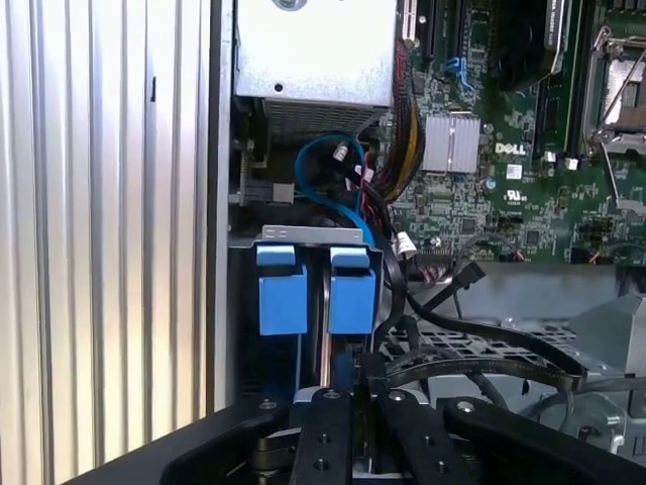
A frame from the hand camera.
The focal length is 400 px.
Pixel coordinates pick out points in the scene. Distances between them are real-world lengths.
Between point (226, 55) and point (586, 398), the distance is 25 centimetres.
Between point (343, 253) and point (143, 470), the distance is 11 centimetres.
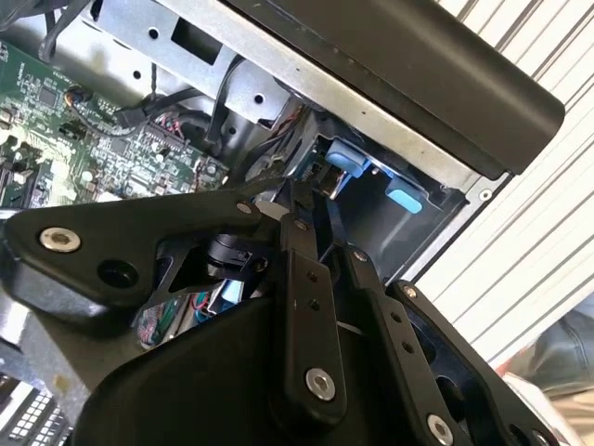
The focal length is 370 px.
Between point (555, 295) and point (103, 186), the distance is 45 centimetres.
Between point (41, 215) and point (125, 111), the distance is 21 centimetres.
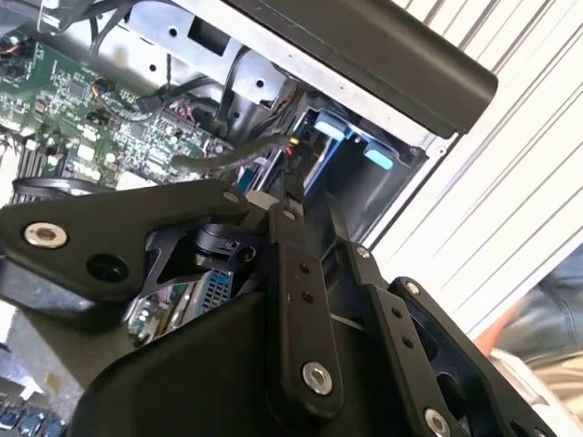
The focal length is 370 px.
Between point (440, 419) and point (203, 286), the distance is 25 centimetres.
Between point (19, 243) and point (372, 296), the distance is 8 centimetres.
